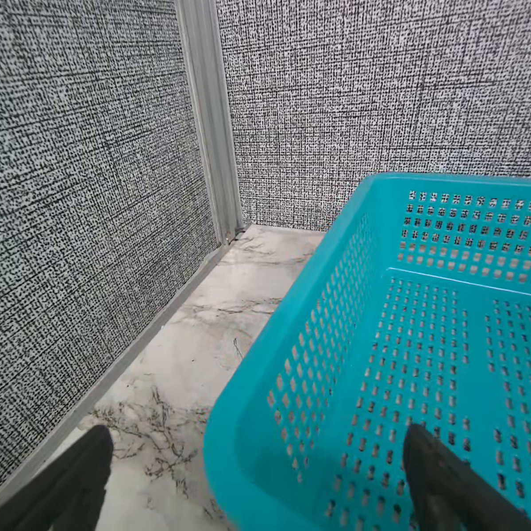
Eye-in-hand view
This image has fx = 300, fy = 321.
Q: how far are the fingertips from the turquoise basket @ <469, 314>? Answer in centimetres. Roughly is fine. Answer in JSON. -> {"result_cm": 29}
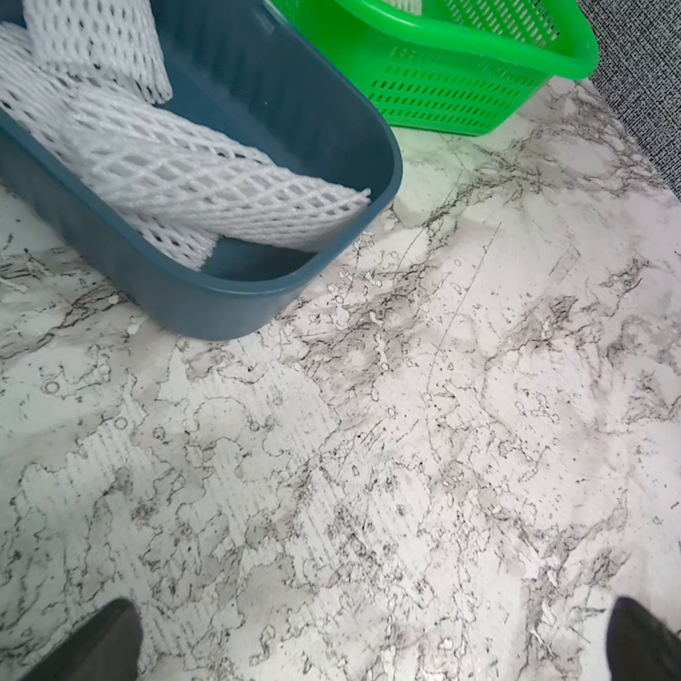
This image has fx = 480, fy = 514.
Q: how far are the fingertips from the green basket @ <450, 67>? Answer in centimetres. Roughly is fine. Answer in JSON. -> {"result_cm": 32}
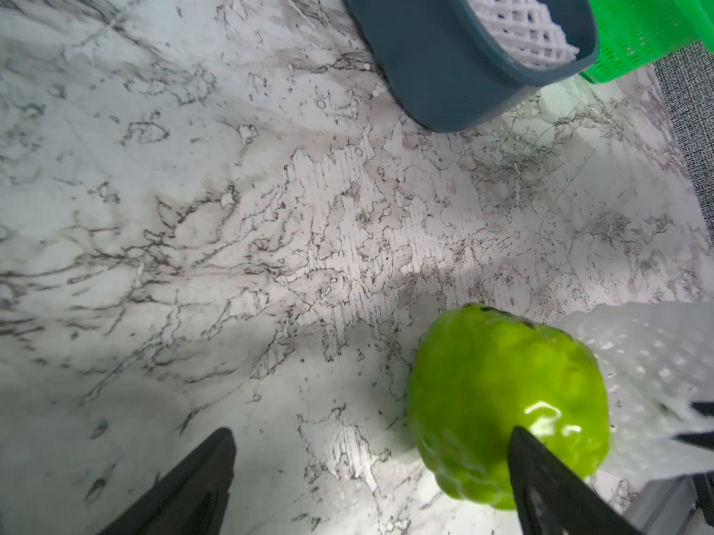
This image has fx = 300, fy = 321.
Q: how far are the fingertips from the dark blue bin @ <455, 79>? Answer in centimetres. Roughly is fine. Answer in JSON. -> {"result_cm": 16}
